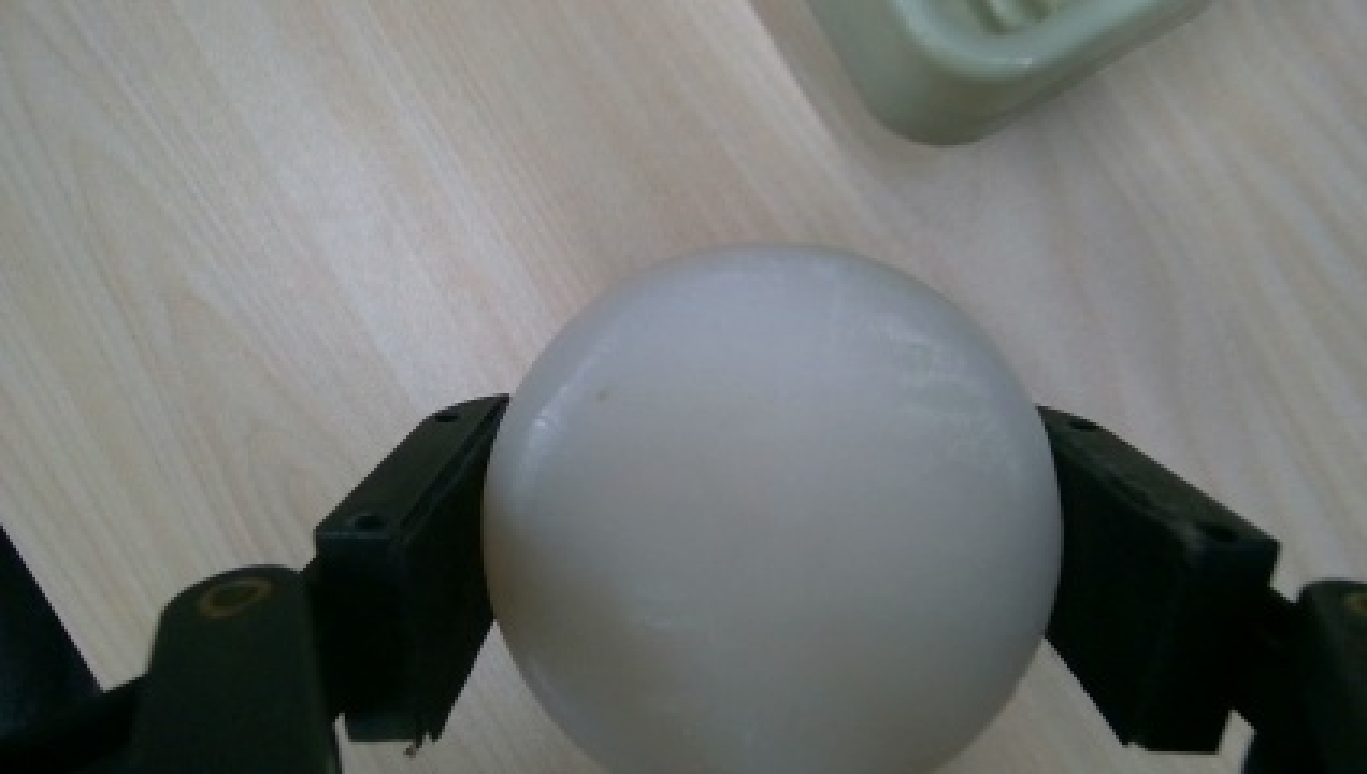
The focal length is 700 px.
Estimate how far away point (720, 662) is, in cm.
7.3
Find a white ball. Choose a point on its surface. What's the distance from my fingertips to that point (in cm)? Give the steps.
Where the fingertips would meet: pixel (737, 427), depth ≈ 11.2 cm
White ball: pixel (775, 543), depth ≈ 7.2 cm
Forward = object depth - fingertip depth = 7.2 - 11.2 = -4.0 cm
Right of the fingertips ≈ 0.1 cm
Down from the fingertips ≈ 0.9 cm
Total distance = √(forward² + right² + down²) = √((-4.0)² + 0.1² + 0.9²) = 4.1 cm
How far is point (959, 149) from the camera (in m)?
0.153
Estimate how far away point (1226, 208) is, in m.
0.150
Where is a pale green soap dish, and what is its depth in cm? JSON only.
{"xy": [952, 59], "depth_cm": 12.0}
